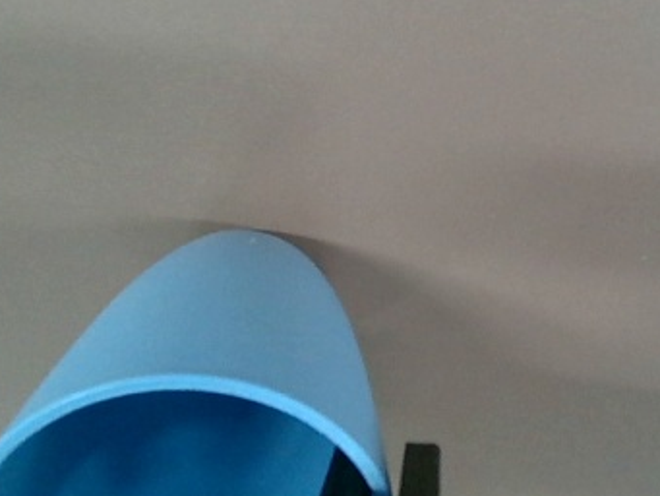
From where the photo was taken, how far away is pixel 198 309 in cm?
16.2

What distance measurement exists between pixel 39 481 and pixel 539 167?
14.4cm

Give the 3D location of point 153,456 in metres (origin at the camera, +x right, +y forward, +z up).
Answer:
(-0.044, 0.203, -0.053)

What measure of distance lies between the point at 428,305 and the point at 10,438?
4.93 inches

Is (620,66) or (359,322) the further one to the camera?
(359,322)

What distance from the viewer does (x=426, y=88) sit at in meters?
0.204

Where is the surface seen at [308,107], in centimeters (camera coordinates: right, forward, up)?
(-0.6, 21.3, 4.0)

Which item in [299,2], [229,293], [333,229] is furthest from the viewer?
[333,229]

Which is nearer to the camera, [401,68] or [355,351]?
[355,351]

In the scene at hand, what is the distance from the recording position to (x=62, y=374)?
0.148m

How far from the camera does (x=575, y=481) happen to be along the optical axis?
0.242 m

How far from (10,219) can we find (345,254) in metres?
0.104

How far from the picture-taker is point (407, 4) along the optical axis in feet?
0.647

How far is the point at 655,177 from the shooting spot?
0.200 metres

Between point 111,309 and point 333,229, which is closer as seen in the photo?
point 111,309

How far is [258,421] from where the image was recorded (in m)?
0.223

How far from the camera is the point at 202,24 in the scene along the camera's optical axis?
21.1cm

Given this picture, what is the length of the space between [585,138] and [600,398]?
0.277ft

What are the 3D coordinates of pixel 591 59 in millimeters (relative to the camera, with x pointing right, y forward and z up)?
(70, 192, 51)

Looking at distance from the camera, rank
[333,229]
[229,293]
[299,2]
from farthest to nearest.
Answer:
[333,229]
[299,2]
[229,293]

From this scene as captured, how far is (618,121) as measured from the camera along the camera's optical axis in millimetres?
196

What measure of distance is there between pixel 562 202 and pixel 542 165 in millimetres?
12

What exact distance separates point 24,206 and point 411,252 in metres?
0.119
